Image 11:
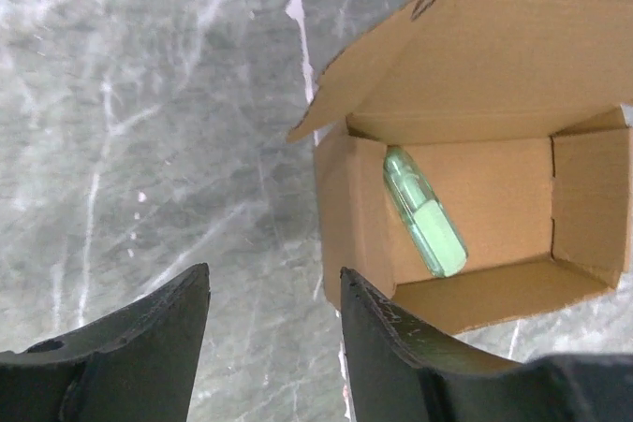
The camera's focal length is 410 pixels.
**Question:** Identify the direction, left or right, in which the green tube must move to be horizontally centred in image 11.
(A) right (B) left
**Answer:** (B) left

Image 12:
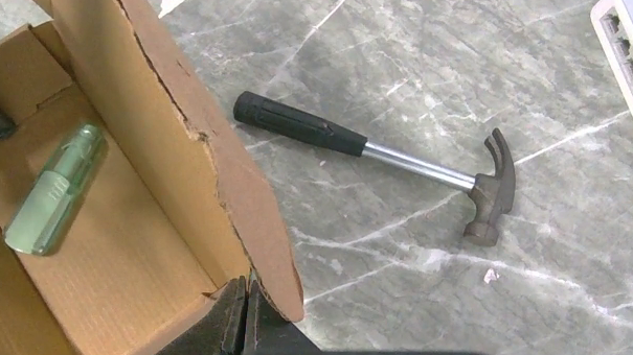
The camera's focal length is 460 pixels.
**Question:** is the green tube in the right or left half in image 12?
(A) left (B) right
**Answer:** (A) left

